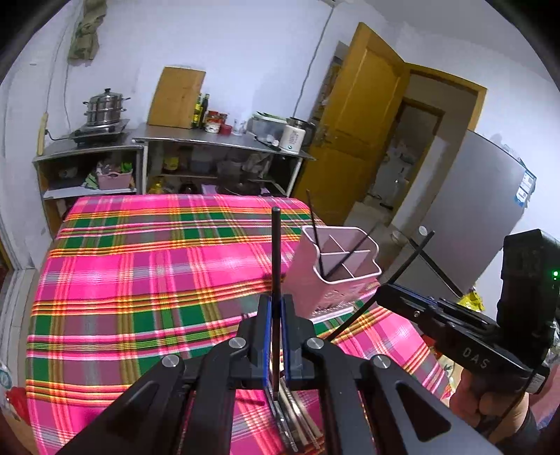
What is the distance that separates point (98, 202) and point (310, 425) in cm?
66.9

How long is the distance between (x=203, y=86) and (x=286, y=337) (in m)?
1.662

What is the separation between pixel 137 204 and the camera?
470 millimetres

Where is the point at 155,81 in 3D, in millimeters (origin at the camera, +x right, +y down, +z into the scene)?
(-830, -1115, 962)

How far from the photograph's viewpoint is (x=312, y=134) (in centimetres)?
131.6

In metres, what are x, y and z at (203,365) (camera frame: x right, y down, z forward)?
(-0.026, 0.043, 0.064)

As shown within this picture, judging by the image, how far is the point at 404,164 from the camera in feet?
11.215

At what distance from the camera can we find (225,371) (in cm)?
6.2

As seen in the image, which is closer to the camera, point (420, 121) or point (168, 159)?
point (168, 159)

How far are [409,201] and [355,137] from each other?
165.8 centimetres

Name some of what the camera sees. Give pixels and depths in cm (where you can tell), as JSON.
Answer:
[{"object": "yellow door", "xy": [354, 123], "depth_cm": 146.9}, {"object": "grey fridge", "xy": [473, 210]}, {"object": "black chopstick", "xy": [275, 252], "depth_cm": 10.8}, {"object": "pink divided utensil holder", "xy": [338, 266], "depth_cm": 35.4}]

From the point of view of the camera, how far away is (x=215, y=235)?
0.469 m

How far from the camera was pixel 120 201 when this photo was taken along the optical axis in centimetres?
45.9

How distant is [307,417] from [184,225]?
0.454m

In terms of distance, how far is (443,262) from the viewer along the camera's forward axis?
36.14 inches

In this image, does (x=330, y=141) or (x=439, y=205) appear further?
(x=330, y=141)

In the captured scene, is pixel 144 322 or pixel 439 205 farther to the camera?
pixel 439 205

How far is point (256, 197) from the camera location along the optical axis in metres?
0.704
